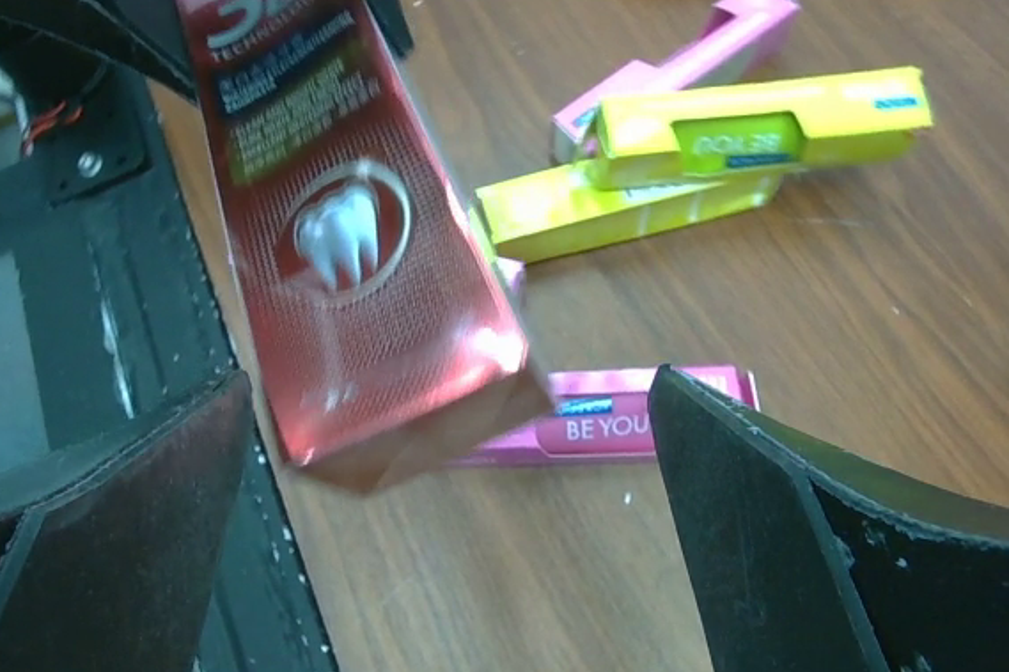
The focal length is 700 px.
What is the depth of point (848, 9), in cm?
44.3
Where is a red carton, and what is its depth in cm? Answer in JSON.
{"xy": [392, 343], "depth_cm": 14.3}
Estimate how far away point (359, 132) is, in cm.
16.9
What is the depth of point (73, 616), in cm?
8.1
